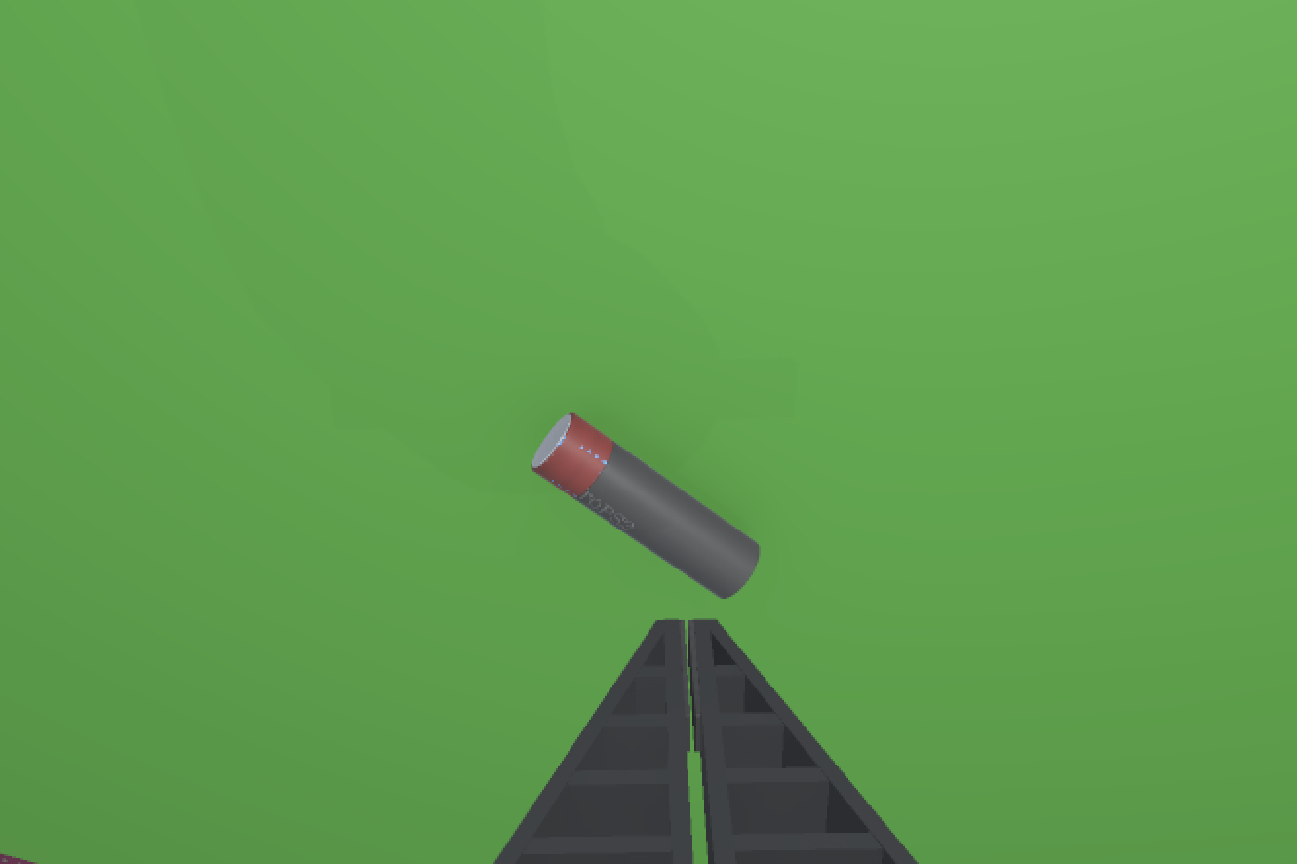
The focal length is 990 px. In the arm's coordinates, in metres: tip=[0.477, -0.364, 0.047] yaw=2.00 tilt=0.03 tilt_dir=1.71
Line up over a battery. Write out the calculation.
Battery: pixel (646, 506)
Going straight down, the gripper lands at: (673, 523)
Gap right in the image ≈ -0.006 m
Gap up in the image ≈ 0.004 m
Image right, in the arm's axes = (cos(yaw), sin(yaw)) = (cos(2.00), sin(2.00)) = (-0.416, 0.909)
Image up, in the arm's axes = (-sin(yaw), cos(yaw)) = (-0.909, -0.416)
Move = gap right * image right + gap up * image up = -0.006 * (-0.416, 0.909) + 0.004 * (-0.909, -0.416) = (-0.001, -0.007) m
New position = tip + move = (0.477, -0.364) + (-0.001, -0.007) = (0.476, -0.371) m
Distance to move = sqrt((-0.001)^2 + (-0.007)^2) = 0.007 m
Lined up before the move (within 0.02 m)? 0.007 < 0.02, so yes
